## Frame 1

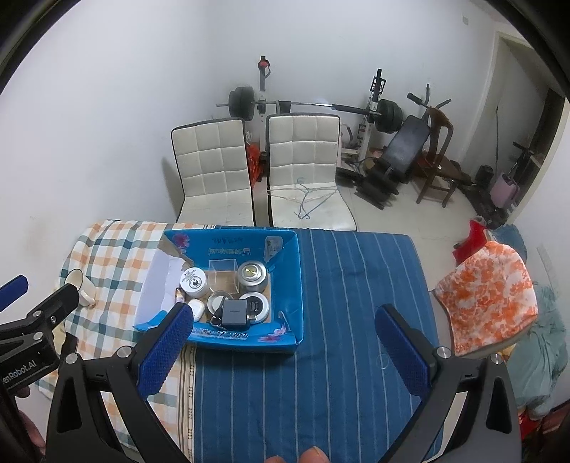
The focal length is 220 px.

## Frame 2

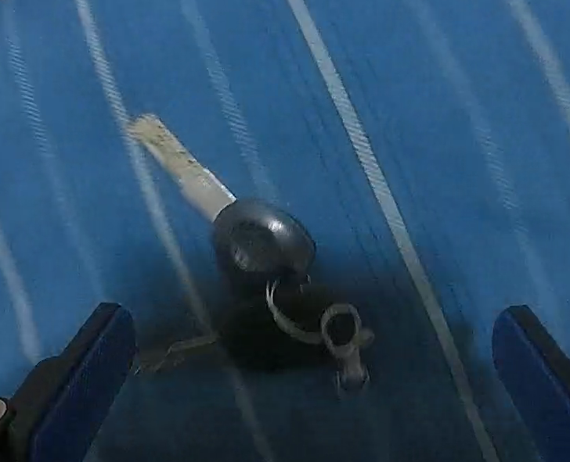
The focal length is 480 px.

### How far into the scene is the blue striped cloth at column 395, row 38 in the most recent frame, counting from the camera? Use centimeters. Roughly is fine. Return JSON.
{"result_cm": 14}

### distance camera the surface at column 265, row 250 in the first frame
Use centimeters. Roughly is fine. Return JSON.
{"result_cm": 53}

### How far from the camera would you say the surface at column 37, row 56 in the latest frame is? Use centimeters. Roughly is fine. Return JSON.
{"result_cm": 15}

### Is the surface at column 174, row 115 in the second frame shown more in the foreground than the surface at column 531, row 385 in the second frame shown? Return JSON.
{"result": false}

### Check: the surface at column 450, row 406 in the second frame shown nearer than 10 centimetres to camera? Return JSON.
{"result": false}

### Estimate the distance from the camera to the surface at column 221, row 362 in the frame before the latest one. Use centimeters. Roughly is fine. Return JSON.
{"result_cm": 42}

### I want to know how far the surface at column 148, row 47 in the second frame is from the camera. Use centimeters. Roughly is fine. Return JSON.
{"result_cm": 15}

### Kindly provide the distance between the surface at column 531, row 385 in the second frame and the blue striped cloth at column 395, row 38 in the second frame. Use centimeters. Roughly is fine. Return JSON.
{"result_cm": 11}

